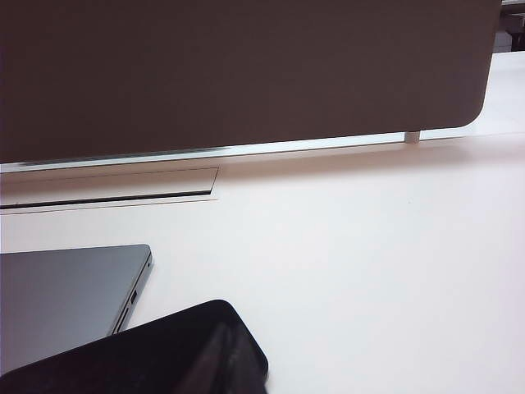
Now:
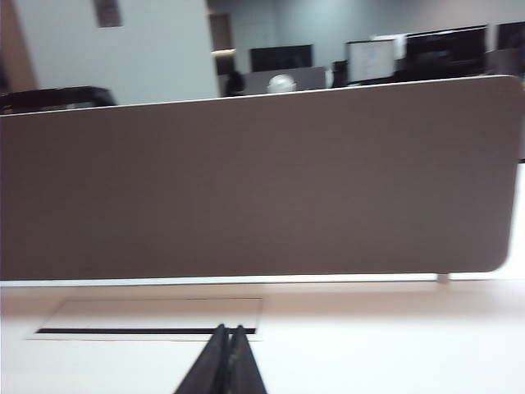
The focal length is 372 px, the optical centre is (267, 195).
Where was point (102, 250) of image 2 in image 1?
[30, 124]
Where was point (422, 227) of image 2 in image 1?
[392, 74]
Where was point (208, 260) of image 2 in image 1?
[156, 130]
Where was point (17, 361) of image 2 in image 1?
out of view
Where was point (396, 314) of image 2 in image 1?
[362, 169]
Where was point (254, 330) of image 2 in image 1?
[209, 192]
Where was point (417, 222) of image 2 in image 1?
[387, 67]
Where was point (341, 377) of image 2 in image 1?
[303, 219]
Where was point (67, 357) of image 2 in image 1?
out of view
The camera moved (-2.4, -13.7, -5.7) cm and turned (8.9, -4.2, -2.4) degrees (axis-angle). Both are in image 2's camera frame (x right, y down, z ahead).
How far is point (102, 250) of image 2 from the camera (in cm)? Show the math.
In image 1: (30, 124)
Lens distortion: small
Corrected for the turn = (30, 124) rotated by (-8.9, 4.2, 2.4) degrees = (72, 176)
Parallax in y = 176 - 250 = -74 px
Pixels from centre = 176 - 195 = -19 px
Depth = (focal length * move down - pixels from centre * move ahead) / parallax = (372 * (-13.7) - (-19) * (-5.7)) / (-74) = (-5096.4 - 108.3) / (-74) = -5204.7 / (-74) = 70.3 cm
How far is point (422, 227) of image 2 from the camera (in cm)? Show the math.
In image 1: (392, 74)
Lens distortion: small
Corrected for the turn = (392, 74) rotated by (-8.9, 4.2, 2.4) degrees = (422, 139)
Parallax in y = 139 - 227 = -88 px
Pixels from centre = 139 - 195 = -56 px
Depth = (focal length * move down - pixels from centre * move ahead) / parallax = (372 * (-13.7) - (-56) * (-5.7)) / (-88) = (-5096.4 - 319.2) / (-88) = -5415.6 / (-88) = 61.5 cm
